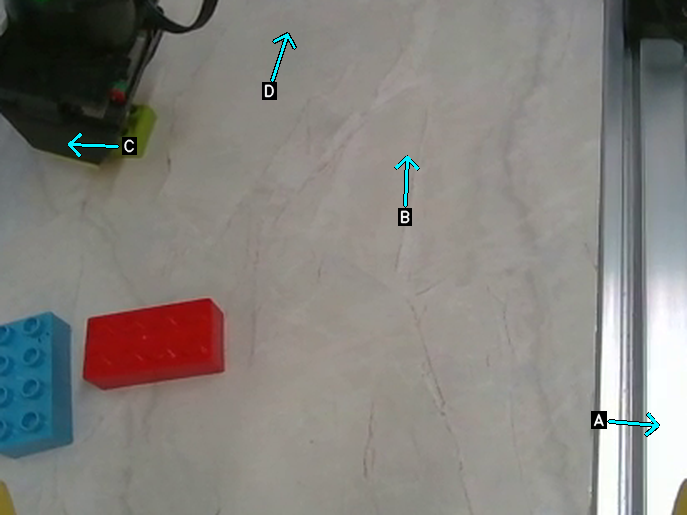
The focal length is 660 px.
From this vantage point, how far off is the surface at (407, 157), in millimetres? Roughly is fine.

It's roughly 352 mm from the lens.

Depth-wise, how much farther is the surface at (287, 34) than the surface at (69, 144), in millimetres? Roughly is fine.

It's 72 mm farther away.

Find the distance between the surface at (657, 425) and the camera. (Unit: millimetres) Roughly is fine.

About 271 mm.

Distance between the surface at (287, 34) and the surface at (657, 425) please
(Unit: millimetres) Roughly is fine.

Around 302 mm.

